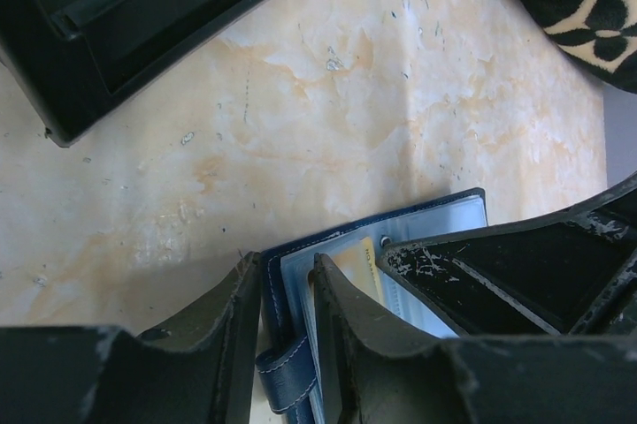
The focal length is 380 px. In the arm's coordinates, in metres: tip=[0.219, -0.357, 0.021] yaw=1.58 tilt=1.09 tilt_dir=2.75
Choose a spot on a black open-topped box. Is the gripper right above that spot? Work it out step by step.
Black open-topped box: at (84, 49)
Spot straight below the gripper: (271, 260)
Error right in the picture ≈ -0.079 m
Error up in the picture ≈ 0.047 m
Picture right, in the arm's axes = (cos(yaw), sin(yaw)) = (cos(1.58), sin(1.58)) = (-0.009, 1.000)
Picture up, in the arm's axes = (-sin(yaw), cos(yaw)) = (-1.000, -0.009)
Move = error right × picture right + error up × picture up = -0.079 × (-0.009, 1.000) + 0.047 × (-1.000, -0.009) = (-0.046, -0.079) m
Goal = tip + move = (0.219, -0.357) + (-0.046, -0.079) = (0.173, -0.436) m
Length of the move = √((-0.046)² + (-0.079)²) = 0.091 m
Lined up (within 0.02 m)? 0.091 ≥ 0.02, so no
